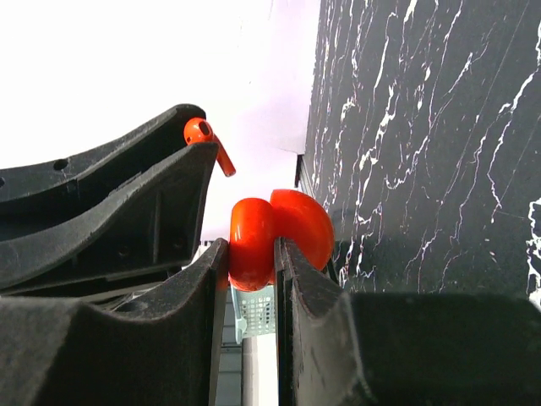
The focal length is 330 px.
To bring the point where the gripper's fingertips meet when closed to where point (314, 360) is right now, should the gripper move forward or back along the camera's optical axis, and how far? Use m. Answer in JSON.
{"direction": "back", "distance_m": 0.094}

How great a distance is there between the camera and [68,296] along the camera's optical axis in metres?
0.17

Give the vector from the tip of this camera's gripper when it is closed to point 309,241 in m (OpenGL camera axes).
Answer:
(0.026, 0.001, -0.002)

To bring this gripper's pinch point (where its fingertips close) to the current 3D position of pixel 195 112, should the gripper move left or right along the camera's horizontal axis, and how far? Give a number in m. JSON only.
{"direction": "left", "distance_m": 0.027}

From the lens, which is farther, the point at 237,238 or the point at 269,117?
the point at 269,117

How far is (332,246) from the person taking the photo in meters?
0.16

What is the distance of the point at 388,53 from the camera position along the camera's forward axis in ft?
1.01

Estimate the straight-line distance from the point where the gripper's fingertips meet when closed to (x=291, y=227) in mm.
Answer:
18

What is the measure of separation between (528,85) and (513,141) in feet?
0.09

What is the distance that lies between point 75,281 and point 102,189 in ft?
0.16

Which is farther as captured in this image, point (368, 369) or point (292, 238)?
point (292, 238)

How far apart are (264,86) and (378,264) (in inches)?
19.34

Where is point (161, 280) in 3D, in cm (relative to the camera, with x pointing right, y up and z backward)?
(-6.5, -4.4, -19.5)

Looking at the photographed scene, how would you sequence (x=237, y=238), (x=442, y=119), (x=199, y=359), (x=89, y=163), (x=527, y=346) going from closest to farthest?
1. (x=527, y=346)
2. (x=199, y=359)
3. (x=237, y=238)
4. (x=89, y=163)
5. (x=442, y=119)

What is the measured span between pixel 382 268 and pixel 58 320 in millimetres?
321

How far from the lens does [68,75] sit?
2.176ft

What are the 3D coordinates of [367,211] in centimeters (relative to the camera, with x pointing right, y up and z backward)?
(10.5, -0.5, -36.3)

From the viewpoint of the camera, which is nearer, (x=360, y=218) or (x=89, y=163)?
(x=89, y=163)

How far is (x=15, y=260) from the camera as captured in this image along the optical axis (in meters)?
0.15

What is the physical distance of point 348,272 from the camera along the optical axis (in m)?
0.43

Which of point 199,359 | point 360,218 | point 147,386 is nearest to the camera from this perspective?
point 147,386

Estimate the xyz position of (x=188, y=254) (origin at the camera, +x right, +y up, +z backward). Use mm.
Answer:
(-48, -28, -194)

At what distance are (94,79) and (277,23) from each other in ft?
1.26

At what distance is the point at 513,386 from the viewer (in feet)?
0.10

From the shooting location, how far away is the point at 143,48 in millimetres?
643

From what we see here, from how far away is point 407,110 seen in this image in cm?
27.1

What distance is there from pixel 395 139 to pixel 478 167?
113 millimetres
